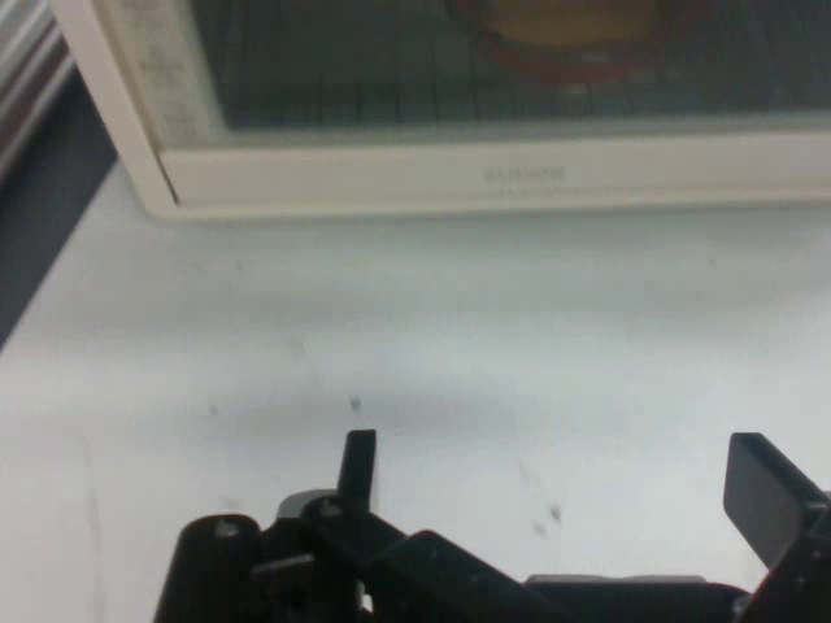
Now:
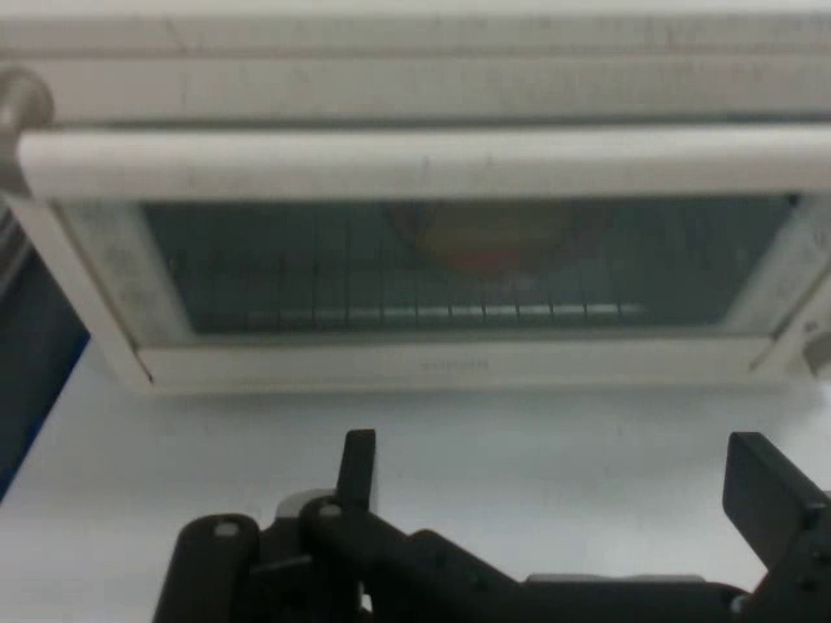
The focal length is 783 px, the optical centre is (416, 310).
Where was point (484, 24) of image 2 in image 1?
out of view
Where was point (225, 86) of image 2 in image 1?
out of view
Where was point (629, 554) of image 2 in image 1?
[729, 385]
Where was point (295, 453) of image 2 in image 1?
[340, 289]
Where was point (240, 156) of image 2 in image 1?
out of view
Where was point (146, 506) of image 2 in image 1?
[175, 343]
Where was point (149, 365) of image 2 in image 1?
[174, 176]
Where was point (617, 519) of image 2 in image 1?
[712, 349]
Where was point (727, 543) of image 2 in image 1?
out of view
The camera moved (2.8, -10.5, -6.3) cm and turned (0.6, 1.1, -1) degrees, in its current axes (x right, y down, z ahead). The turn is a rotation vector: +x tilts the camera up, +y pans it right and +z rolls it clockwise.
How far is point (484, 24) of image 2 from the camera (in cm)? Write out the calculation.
Match in image 1: out of view, so can't triangulate
Estimated depth ≈ 29.3 cm
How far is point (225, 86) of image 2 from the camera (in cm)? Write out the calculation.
Match in image 1: out of view, so can't triangulate
Estimated depth ≈ 31.0 cm
